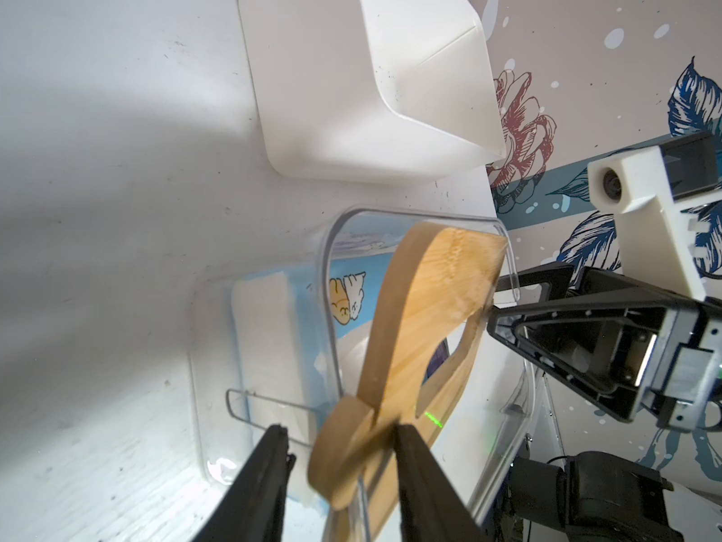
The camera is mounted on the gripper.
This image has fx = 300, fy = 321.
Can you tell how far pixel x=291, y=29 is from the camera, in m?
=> Around 0.164 metres.
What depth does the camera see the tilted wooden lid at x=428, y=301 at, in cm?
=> About 9.8 centimetres.
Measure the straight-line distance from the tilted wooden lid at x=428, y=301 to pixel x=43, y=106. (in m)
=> It comes to 0.169 metres.
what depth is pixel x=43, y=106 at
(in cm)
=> Roughly 11.7 centimetres.
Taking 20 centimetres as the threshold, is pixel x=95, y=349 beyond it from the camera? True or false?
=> false
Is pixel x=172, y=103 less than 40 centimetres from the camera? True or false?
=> true
